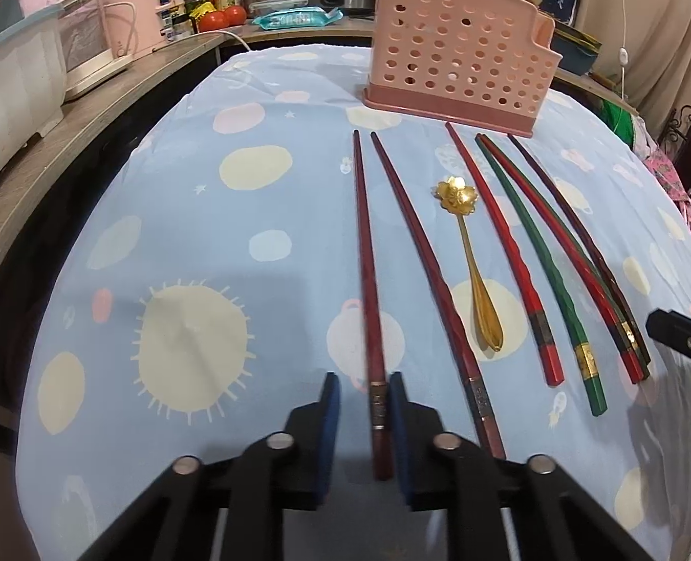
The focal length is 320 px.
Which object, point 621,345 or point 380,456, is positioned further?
point 621,345

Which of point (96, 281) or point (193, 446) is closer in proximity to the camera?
point (193, 446)

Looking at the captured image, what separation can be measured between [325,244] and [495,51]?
238 millimetres

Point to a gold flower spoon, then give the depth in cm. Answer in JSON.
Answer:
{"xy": [470, 253], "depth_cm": 16.8}

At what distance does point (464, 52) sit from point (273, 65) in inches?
10.48

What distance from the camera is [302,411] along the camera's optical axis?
9.3 centimetres

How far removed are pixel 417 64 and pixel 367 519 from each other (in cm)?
31.8

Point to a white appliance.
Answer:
[89, 44]

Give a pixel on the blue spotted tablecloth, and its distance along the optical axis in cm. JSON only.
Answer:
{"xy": [183, 253], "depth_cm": 16.2}

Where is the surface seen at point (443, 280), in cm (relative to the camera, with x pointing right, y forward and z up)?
(4.9, 15.3, 0.0)

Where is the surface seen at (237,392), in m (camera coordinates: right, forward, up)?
(-0.045, 0.120, -0.046)

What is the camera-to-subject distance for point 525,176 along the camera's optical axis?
21.8cm

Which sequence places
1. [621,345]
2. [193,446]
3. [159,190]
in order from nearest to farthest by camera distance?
[193,446], [621,345], [159,190]

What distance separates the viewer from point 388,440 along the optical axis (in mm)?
111

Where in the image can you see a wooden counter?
[56, 136]

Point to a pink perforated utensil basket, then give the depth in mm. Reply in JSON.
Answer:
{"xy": [457, 52], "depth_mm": 211}

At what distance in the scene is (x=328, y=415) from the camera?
9.2 centimetres

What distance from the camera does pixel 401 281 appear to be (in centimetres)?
15.5

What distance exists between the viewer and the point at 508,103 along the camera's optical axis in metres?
0.245

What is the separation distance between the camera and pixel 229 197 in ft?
0.619

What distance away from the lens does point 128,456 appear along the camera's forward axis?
98mm

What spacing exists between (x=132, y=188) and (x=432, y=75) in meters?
0.270
